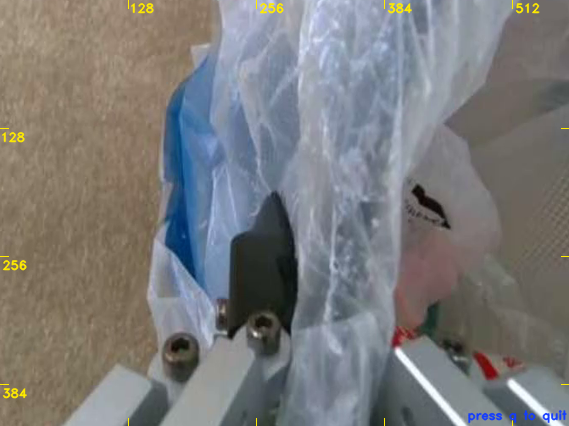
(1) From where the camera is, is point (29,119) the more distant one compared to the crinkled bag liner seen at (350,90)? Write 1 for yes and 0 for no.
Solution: 1
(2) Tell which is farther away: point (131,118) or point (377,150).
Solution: point (131,118)
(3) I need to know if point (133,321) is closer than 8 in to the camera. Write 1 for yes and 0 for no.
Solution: 0
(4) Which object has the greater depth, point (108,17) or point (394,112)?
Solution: point (108,17)
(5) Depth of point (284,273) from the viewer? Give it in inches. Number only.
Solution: 4.5
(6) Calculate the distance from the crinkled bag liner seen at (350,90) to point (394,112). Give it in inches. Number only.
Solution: 0.4
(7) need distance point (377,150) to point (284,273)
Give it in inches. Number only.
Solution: 1.4
